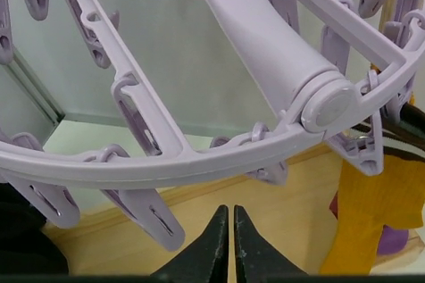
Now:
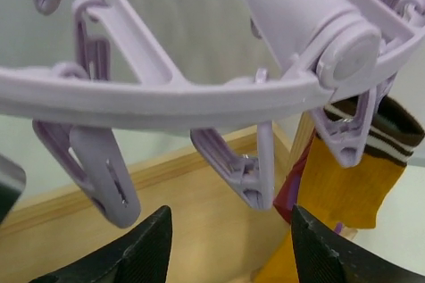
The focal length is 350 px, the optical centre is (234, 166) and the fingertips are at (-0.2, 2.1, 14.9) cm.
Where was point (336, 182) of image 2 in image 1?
[373, 187]
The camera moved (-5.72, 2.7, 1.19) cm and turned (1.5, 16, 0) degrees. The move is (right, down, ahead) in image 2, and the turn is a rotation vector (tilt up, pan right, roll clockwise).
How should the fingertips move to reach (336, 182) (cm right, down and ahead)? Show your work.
In image 1: (373, 187)
Lens distortion: small
Without the rotation = (373, 187) rotated by (-1.5, -16, 0) degrees = (269, 195)
Disparity in x = 269 − 336 = -67 px
Pixels from centre = 269 − 234 = 35 px
Depth = (focal length × move right − pixels from centre × move ahead) / disparity = (350 × (-5.72) − 35 × 1.19) / (-67) = (-2002 − 41.65) / (-67) = -2043.65 / (-67) = 30.5 cm
Right of the camera = (x − centre x) × depth / focal length = (336 − 234) × 30.5 / 350 = 8.9 cm
Down from the camera = (y − centre y) × depth / focal length = (182 − 166) × 30.5 / 350 = 1.4 cm
From the fingertips = (right, down, depth) − fingertips = (8.9, 1.4, 30.5) − (-0.2, 2.1, 14.9) = (9.1, -0.7, 15.6) cm
Between the fingers? no
